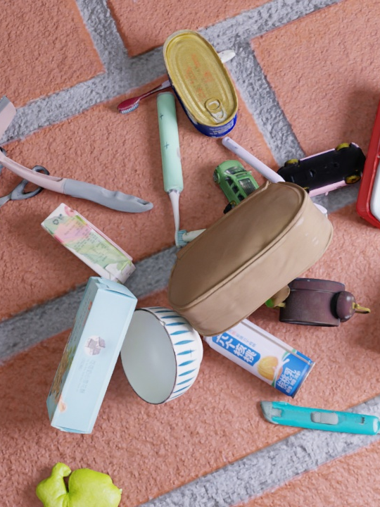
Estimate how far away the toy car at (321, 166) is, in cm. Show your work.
Opposite edges: (285, 181), (365, 156)
Real size ≈ 11.1 cm
Size in pixels = √((365 - 285)² + (181 - 156)²) = 84 px
Focal length ≈ 650 px
Distance = focal length × real size / size in pixels = 650 × 11.1 / 84 = 85.9 cm
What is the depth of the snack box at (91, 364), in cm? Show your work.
Opposite edges: (117, 282), (64, 431)
Real size ≈ 19.0 cm
Size in pixels = √((117 - 64)² + (431 - 282)²) = 158 px
Distance = focal length × real size / size in pixels = 650 × 19.0 / 158 = 78.2 cm
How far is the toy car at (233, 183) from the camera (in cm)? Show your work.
Opposite edges: (222, 162), (245, 198)
Real size ≈ 5.7 cm
Size in pixels = √((245 - 222)² + (198 - 162)²) = 43 px
Distance = focal length × real size / size in pixels = 650 × 5.7 / 43 = 86.2 cm
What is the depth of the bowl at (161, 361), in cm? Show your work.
Opposite edges: (158, 306), (158, 404)
Real size ≈ 11.9 cm
Size in pixels = 404 - 306 = 98 px
Distance = focal length × real size / size in pixels = 650 × 11.9 / 98 = 78.9 cm
